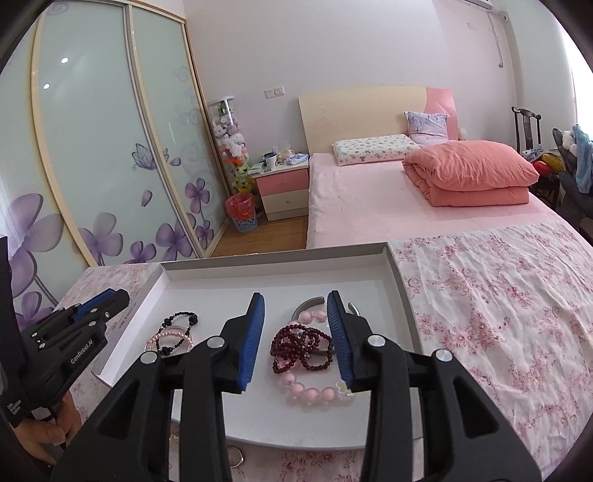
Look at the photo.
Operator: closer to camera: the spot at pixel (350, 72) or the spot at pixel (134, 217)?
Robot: The spot at pixel (134, 217).
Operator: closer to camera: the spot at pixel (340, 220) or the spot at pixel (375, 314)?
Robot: The spot at pixel (375, 314).
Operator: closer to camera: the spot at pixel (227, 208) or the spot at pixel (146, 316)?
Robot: The spot at pixel (146, 316).
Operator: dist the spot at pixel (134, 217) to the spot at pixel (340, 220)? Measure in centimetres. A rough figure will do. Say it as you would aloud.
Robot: One hundred twelve centimetres.
